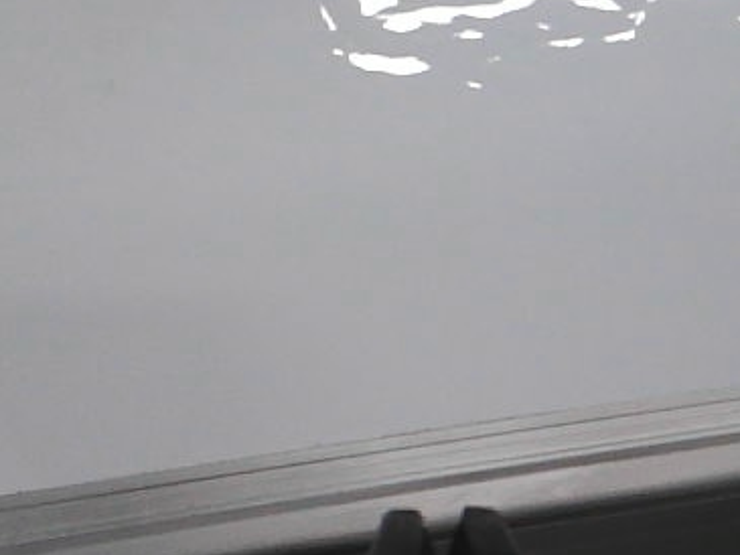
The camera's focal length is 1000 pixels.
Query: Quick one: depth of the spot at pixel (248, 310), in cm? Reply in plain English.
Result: Maybe 19.9 cm.
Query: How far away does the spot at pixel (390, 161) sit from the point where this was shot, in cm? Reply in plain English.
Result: I'd say 20.5 cm.
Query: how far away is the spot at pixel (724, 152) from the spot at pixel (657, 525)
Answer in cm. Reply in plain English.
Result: It comes to 8.0 cm.
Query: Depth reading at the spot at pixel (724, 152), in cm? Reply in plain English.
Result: Roughly 20.7 cm from the viewpoint.
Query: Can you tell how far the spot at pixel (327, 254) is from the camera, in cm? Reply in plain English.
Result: About 20.1 cm from the camera.
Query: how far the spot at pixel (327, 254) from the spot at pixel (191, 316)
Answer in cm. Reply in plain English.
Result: 2.9 cm
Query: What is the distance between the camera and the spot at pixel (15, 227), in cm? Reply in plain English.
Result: I'd say 20.0 cm.
